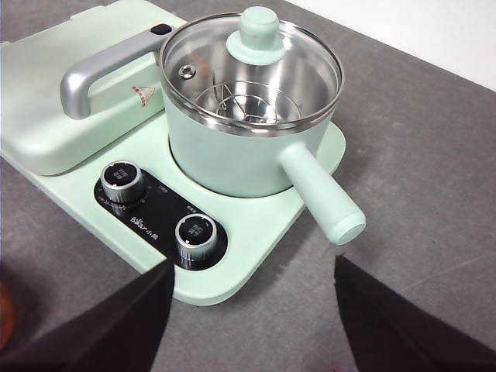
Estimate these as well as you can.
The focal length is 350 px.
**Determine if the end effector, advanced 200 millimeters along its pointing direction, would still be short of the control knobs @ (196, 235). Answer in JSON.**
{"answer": false}

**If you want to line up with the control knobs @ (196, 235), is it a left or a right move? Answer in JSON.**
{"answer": "left"}

